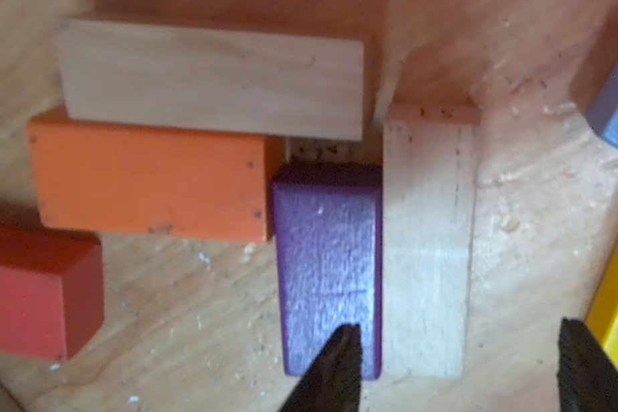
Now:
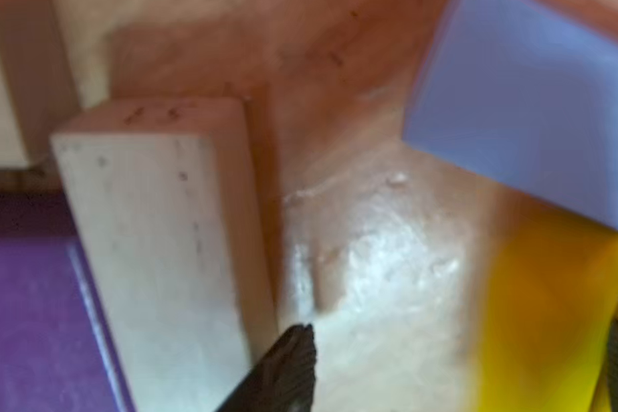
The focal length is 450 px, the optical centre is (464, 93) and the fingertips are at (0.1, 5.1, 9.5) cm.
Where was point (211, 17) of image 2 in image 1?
[468, 53]
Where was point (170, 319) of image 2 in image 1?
[424, 254]
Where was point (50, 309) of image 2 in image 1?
[349, 240]
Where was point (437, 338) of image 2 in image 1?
[581, 298]
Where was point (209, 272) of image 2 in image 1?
[457, 221]
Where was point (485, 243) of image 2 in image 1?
out of view
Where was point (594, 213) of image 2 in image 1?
out of view
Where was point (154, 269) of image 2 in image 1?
[423, 216]
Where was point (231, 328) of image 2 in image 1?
[462, 265]
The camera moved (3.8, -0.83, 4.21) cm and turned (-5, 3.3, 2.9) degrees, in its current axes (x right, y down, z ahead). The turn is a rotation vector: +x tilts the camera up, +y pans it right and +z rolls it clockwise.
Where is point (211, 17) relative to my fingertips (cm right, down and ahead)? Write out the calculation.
Same point in image 1: (468, 53)
Lens distortion: small
With the camera's turn undone = (468, 53) rotated by (5, -3.3, -2.9) degrees = (439, 13)
Disparity in x = 439 - 211 = 228 px
Pixels from centre = 439 - 464 = -25 px
Depth = (focal length * move right - pixels from centre * move ahead) / disparity = (450 * 3.8 - (-25) * 4.21) / 228 = (1710 - (-105.25)) / 228 = 1815.25 / 228 = 8.0 cm
Right of the camera = (x - centre x) * depth / focal length = (211 - 464) * 8.0 / 450 = -4.5 cm
Down from the camera = (y - centre y) * depth / focal length = (17 - 93) * 8.0 / 450 = -1.4 cm
From the fingertips = (right, down, depth) - fingertips = (-4.5, -1.4, 8.0) - (0.1, 5.1, 9.5) = (-4.6, -6.5, -1.5) cm
Would closing now pinch that exact spot? no
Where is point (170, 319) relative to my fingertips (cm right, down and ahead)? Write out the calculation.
Same point in image 1: (424, 254)
Lens distortion: small
With the camera's turn undone = (424, 254) rotated by (5, -3.3, -2.9) degrees = (406, 214)
Disparity in x = 406 - 170 = 236 px
Pixels from centre = 406 - 464 = -58 px
Depth = (focal length * move right - pixels from centre * move ahead) / disparity = (450 * 3.8 - (-58) * 4.21) / 236 = (1710 - (-244.18)) / 236 = 1954.18 / 236 = 8.3 cm
Right of the camera: about -5.4 cm
Down from the camera: about 3.9 cm
From the fingertips = (right, down, depth) - fingertips = (-5.4, 3.9, 8.3) - (0.1, 5.1, 9.5) = (-5.5, -1.2, -1.2) cm
Would closing now pinch that exact spot? no
